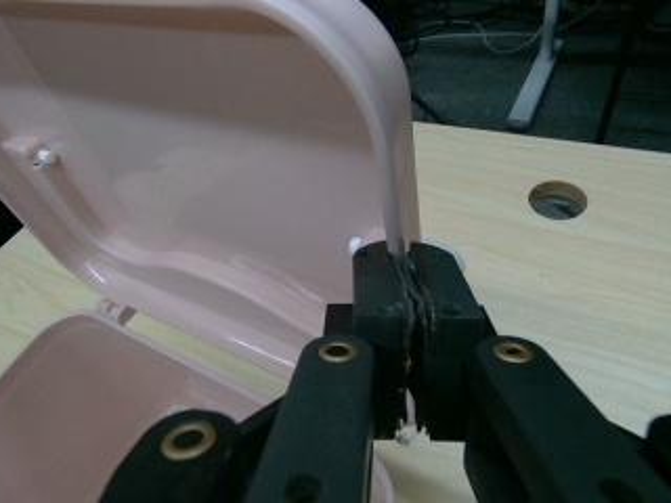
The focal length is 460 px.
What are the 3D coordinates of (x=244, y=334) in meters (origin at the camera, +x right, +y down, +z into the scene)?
(-0.044, 0.040, 0.223)

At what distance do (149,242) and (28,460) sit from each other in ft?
0.48

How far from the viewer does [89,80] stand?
188 millimetres

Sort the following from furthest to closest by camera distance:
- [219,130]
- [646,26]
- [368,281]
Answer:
[646,26]
[219,130]
[368,281]

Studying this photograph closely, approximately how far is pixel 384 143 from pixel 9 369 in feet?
0.83

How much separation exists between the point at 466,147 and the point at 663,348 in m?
0.26

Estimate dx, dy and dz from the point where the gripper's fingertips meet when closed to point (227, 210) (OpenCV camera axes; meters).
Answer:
(-0.061, -0.024, 0.087)

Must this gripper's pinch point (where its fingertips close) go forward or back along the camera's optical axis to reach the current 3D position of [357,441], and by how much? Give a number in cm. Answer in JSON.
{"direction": "back", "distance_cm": 5.7}

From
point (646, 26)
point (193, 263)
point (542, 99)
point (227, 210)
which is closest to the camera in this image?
point (227, 210)

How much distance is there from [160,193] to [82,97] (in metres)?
0.05

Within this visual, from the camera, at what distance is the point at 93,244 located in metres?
0.25

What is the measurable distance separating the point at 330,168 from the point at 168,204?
10.1 centimetres

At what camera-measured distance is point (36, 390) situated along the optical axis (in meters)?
0.26

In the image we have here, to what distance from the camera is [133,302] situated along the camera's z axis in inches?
9.72

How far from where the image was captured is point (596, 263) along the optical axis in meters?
0.35

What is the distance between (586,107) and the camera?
1.39 metres

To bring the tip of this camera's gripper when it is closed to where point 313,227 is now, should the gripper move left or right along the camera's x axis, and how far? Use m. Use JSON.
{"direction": "left", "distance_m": 0.023}

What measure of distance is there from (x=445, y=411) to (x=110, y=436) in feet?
0.98

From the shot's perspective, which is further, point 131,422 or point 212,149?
point 131,422

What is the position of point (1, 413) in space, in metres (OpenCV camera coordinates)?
(-0.175, 0.085, 0.247)

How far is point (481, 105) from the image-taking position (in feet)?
4.96

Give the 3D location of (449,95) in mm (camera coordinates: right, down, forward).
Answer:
(404, -551, 1585)

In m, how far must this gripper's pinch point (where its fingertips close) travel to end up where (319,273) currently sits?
0.08

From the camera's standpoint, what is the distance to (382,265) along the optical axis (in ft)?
0.33

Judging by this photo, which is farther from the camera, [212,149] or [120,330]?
[120,330]

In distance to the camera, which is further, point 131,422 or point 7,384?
point 131,422

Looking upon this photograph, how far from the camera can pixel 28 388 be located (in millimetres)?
256
